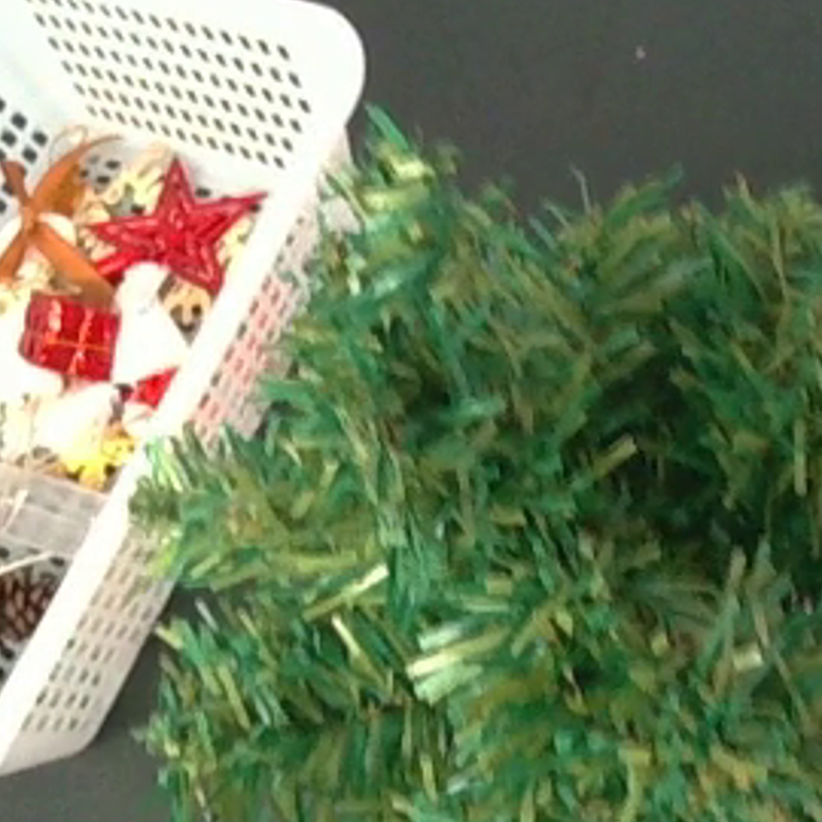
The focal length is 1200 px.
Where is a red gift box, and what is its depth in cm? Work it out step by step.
Position in the image: (68, 336)
Opposite edges: (25, 328), (111, 347)
Size in the image = √((111 - 25)² + (347 - 328)²) = 88 px
Physical size ≈ 3.9 cm
Distance from the camera = focal length × physical size / size in the image = 1200 × 3.9 / 88 = 53.2 cm
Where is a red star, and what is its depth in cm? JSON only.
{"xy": [184, 229], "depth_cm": 57.0}
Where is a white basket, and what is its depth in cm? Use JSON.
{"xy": [16, 41], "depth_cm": 58.2}
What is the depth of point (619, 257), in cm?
23.1
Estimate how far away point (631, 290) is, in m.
0.239
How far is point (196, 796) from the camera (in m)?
0.239
